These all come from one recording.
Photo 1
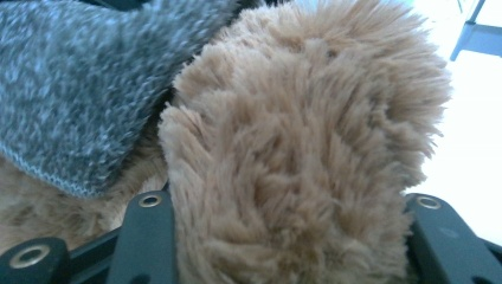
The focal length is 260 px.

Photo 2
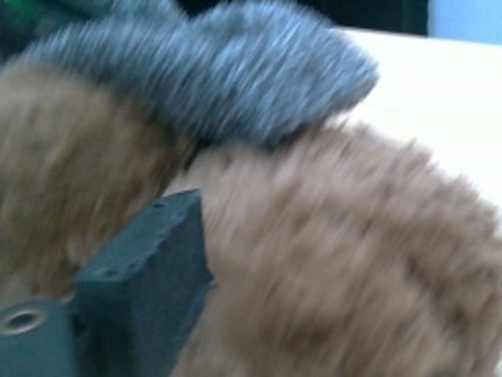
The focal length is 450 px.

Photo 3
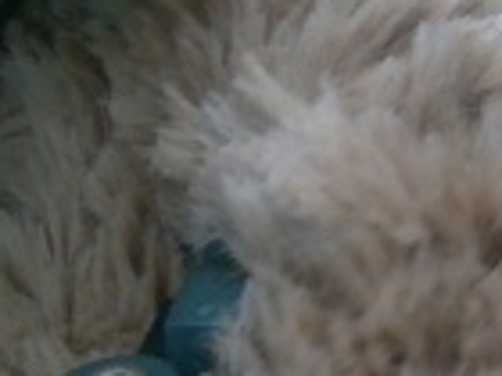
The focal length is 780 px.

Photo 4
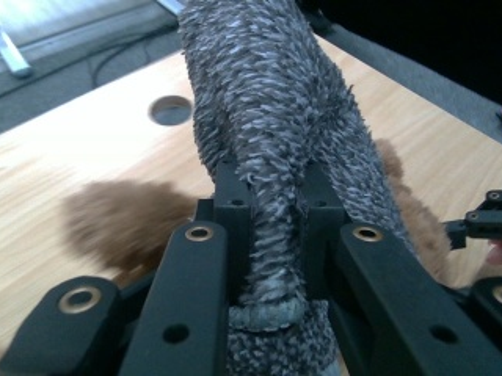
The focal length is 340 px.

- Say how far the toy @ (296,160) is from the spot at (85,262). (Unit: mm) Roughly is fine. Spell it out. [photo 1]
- fifty-nine millimetres
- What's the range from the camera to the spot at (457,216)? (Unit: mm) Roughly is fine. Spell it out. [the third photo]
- seventy-seven millimetres
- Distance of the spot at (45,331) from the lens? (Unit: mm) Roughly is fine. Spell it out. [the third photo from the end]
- sixty-three millimetres
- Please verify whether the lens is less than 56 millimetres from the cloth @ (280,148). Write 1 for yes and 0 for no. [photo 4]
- 0
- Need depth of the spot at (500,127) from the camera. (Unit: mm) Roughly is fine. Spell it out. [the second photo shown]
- three hundred twenty-two millimetres
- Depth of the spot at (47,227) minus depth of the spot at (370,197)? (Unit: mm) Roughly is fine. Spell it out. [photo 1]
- fifty-three millimetres
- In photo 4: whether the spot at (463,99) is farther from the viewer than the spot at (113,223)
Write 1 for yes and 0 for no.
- 1
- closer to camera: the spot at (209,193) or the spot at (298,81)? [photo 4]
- the spot at (298,81)
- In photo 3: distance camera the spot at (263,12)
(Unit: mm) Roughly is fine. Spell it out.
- ninety-seven millimetres
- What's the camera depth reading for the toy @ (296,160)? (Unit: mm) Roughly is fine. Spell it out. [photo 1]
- sixty-seven millimetres
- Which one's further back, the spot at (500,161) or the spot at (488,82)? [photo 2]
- the spot at (488,82)
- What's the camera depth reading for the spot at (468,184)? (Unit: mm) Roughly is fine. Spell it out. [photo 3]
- seventy-nine millimetres
